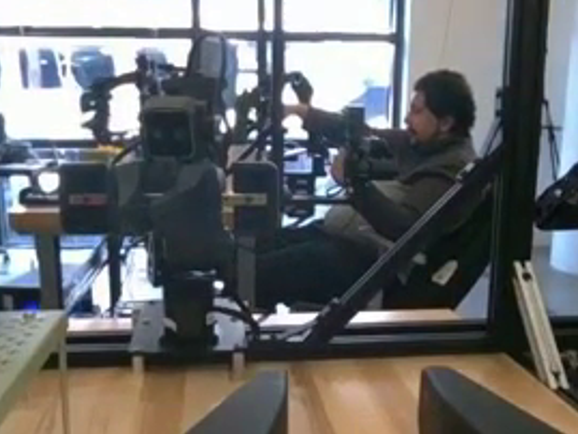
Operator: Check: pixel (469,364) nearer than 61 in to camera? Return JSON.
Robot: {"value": true}
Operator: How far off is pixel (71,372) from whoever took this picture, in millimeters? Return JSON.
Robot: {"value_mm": 728}
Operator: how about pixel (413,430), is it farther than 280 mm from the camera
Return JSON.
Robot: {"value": true}
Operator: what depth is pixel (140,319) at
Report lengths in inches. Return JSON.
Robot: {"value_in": 31.2}
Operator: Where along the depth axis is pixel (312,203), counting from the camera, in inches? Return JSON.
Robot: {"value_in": 91.8}
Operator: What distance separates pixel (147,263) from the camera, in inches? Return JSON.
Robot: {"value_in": 29.1}
